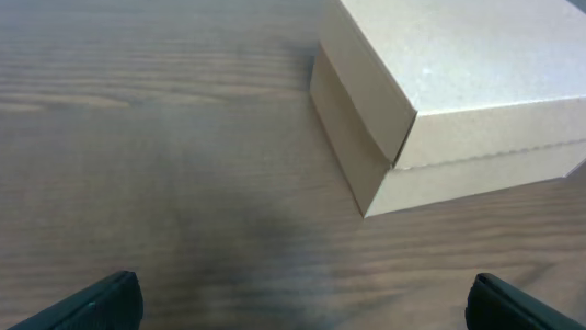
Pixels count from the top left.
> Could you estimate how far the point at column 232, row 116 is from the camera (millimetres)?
294 millimetres.
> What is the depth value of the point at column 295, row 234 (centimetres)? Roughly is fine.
23 centimetres.
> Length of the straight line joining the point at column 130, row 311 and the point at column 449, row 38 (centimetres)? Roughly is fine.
21 centimetres.
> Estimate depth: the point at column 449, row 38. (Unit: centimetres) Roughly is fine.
21 centimetres.
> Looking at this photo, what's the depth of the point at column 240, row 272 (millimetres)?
214 millimetres.
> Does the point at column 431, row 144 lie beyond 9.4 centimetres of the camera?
Yes.
